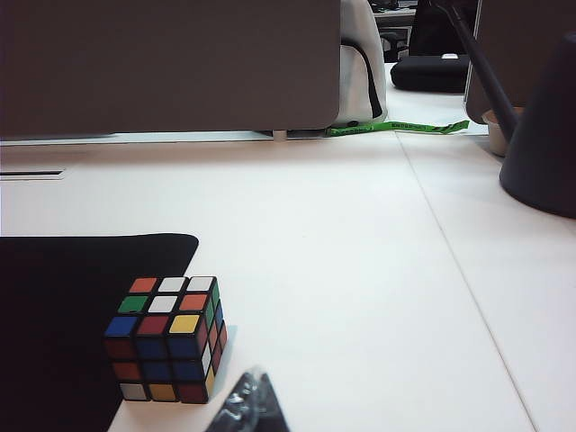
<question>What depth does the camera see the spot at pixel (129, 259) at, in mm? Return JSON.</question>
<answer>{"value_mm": 406}</answer>
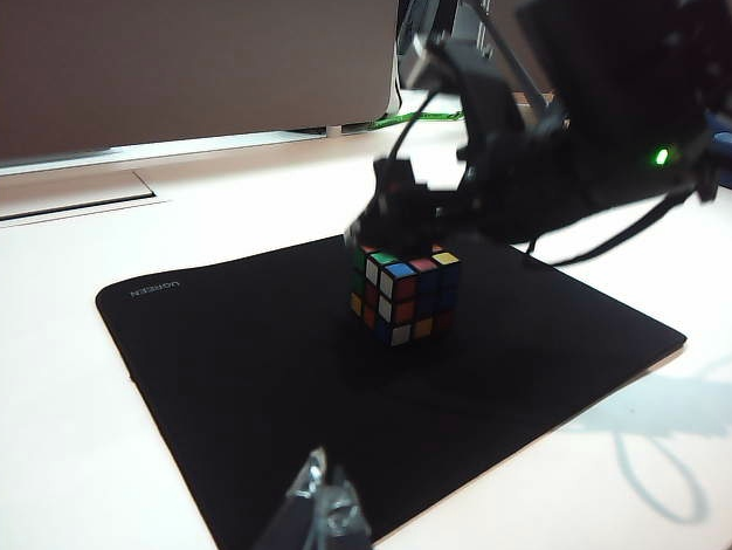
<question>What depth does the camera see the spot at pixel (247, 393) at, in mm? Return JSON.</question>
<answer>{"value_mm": 324}</answer>
